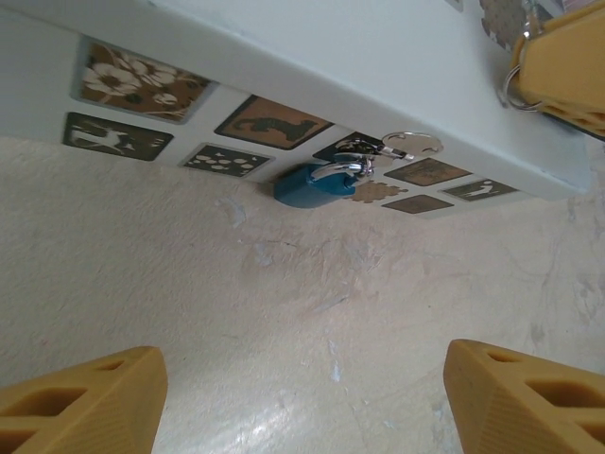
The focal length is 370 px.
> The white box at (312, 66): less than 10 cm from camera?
Yes
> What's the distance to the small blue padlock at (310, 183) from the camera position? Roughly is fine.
14 cm
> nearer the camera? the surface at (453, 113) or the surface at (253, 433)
The surface at (453, 113)
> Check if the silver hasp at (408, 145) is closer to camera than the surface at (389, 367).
Yes
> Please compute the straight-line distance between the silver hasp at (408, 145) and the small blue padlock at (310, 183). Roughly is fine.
4 cm
